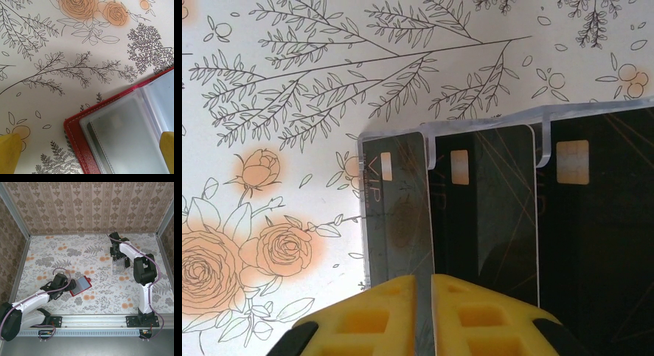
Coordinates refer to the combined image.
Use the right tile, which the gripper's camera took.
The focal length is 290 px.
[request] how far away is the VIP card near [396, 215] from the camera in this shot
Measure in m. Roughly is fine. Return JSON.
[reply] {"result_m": 0.12}
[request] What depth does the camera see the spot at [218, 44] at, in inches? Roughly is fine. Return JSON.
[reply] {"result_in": 5}
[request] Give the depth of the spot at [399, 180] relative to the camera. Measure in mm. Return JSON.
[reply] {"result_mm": 117}
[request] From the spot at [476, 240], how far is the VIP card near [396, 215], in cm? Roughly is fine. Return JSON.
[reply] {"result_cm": 4}
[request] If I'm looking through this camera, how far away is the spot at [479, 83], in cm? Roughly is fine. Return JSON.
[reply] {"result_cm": 14}
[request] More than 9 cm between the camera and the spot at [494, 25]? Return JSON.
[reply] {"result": true}
